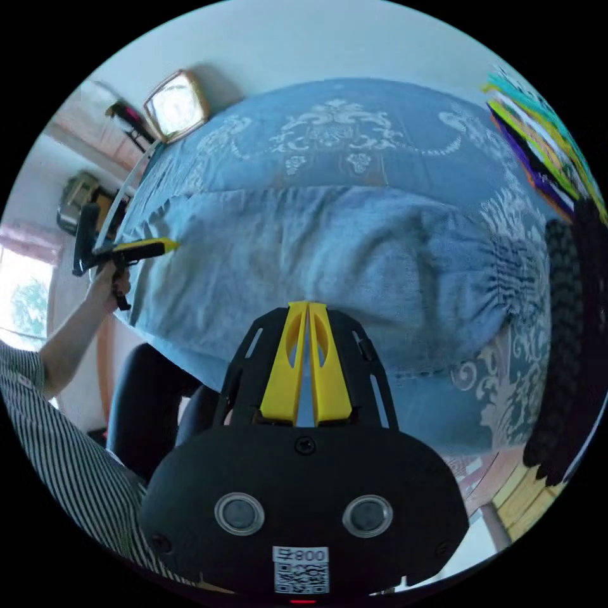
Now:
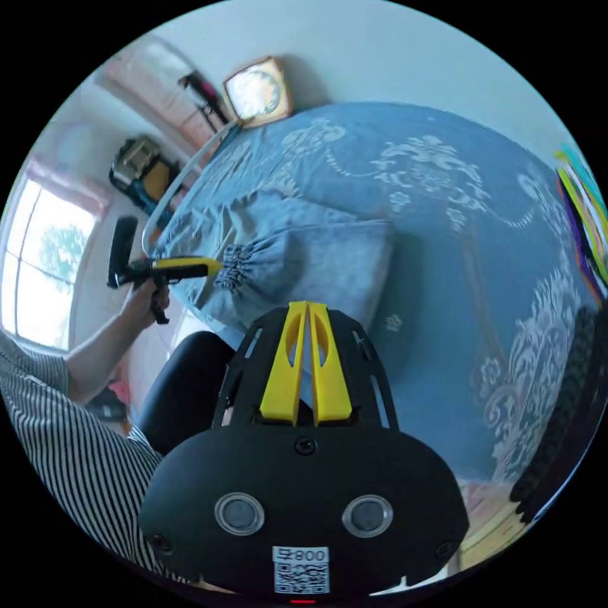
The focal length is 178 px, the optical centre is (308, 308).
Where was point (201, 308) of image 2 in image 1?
[134, 324]
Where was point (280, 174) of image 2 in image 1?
[191, 177]
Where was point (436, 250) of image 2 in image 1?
[336, 197]
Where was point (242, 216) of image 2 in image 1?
[159, 225]
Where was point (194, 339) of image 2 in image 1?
[135, 356]
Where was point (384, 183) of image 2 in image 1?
[281, 153]
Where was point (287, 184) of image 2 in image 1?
[196, 184]
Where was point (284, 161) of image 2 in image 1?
[196, 164]
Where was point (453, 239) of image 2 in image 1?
[356, 181]
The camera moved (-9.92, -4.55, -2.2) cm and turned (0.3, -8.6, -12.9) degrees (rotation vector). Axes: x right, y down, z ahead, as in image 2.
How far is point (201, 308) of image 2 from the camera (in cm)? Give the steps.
Same point in image 1: (134, 324)
Lens distortion: too large to triangulate
Estimated depth ≈ 36.3 cm
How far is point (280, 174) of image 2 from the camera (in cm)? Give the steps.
Same point in image 1: (191, 177)
Lens distortion: too large to triangulate
Estimated depth ≈ 40.8 cm
